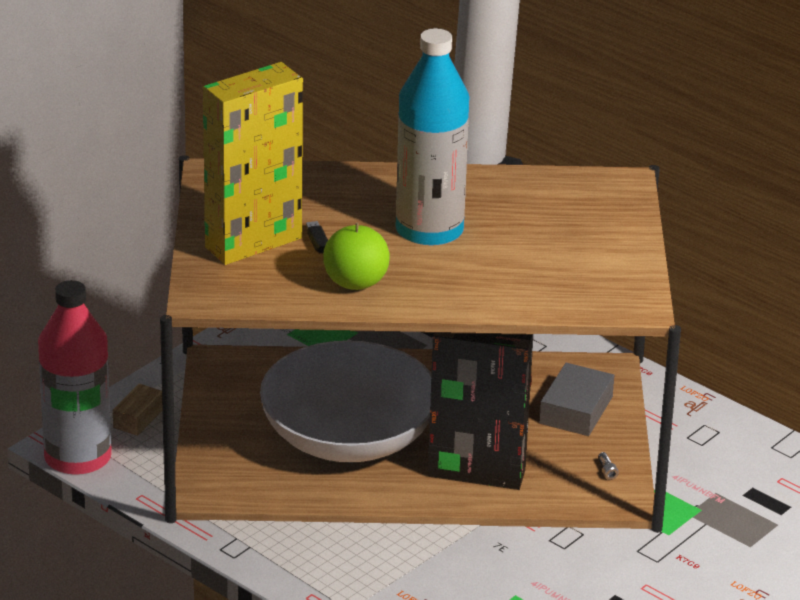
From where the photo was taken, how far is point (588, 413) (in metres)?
3.14

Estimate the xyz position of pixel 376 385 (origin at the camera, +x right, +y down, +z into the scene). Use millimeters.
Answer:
(-25, 90, 3188)

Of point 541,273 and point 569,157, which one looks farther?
point 569,157

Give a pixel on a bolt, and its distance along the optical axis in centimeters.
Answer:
(608, 466), 308.5 centimeters

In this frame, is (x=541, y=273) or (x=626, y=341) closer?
(x=541, y=273)

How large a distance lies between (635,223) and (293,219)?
1.141ft

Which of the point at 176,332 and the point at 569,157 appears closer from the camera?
the point at 176,332

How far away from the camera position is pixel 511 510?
3046mm

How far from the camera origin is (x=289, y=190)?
9.765 feet

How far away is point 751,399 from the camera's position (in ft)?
15.72

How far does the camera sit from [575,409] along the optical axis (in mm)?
3140

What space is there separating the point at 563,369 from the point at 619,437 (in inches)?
3.97

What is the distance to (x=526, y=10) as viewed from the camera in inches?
229.54

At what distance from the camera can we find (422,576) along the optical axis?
2971 mm

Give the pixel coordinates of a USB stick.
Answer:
(317, 236)

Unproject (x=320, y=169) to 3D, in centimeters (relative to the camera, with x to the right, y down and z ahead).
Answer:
(-8.2, -13.5, 312.8)

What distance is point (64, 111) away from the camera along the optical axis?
3487 mm

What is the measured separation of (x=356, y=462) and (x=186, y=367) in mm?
245

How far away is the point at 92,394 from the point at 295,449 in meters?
0.22
